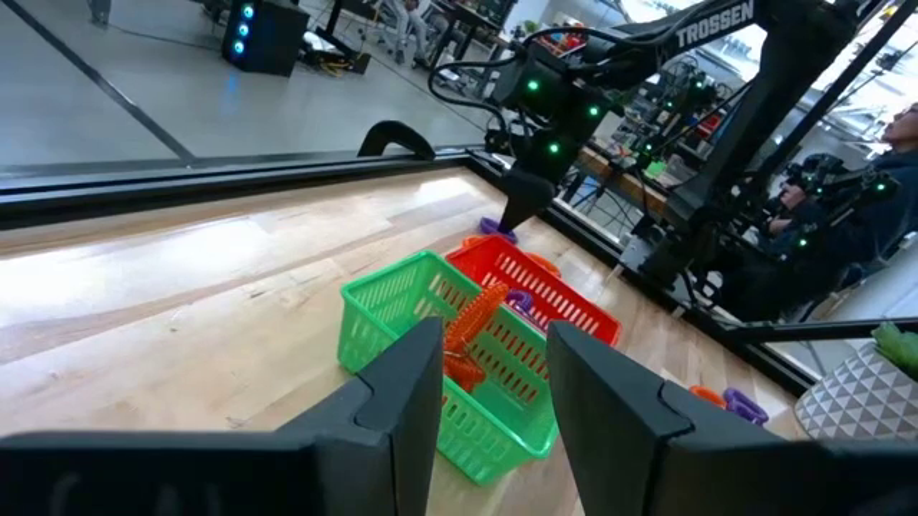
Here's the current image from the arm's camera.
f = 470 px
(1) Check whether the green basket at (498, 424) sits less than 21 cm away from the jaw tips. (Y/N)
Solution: Y
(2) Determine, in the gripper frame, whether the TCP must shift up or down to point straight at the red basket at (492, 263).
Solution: You'd move down.
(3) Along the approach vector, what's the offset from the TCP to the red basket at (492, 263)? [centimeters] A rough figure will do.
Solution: Looks like 34 cm.
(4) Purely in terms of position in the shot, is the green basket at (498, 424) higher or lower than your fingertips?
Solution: The green basket at (498, 424) is lower in the shot.
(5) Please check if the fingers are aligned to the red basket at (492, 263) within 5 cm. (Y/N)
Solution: N
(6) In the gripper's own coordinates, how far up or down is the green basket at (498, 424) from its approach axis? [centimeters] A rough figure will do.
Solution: You'd move 11 cm down.
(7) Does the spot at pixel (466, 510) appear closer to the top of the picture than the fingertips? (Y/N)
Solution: N.
